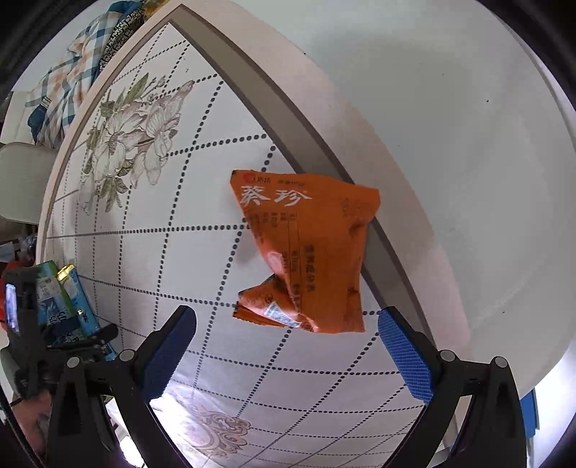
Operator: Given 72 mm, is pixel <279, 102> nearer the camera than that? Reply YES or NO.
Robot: NO
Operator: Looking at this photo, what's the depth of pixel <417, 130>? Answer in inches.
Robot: Close to 3.9 in.
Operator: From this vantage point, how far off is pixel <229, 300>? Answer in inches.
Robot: It's 5.7 in away.
